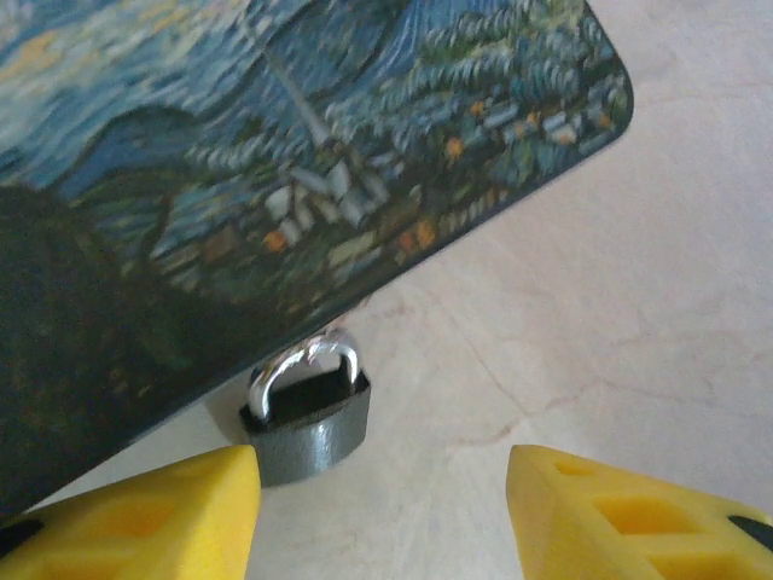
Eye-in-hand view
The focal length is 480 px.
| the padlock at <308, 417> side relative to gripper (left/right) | left |
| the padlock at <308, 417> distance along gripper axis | 1.7 cm |
